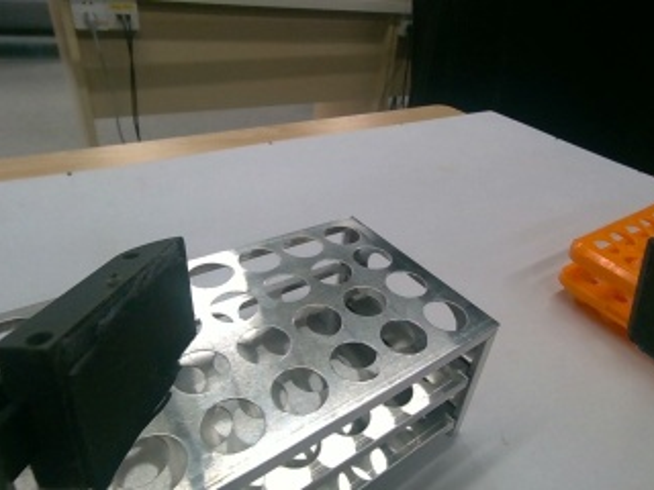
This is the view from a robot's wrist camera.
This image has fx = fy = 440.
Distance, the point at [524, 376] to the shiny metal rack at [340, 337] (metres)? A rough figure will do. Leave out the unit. 0.14
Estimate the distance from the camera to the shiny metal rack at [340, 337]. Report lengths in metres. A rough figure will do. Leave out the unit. 0.16
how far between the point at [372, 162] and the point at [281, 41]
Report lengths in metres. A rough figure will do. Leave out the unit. 1.34
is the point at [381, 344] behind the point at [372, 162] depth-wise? no
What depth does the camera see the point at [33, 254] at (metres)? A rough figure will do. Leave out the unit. 0.31
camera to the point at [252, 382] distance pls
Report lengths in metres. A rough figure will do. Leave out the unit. 0.15
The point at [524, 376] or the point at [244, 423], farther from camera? point at [524, 376]
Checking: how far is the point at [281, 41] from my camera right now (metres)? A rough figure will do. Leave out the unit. 1.64
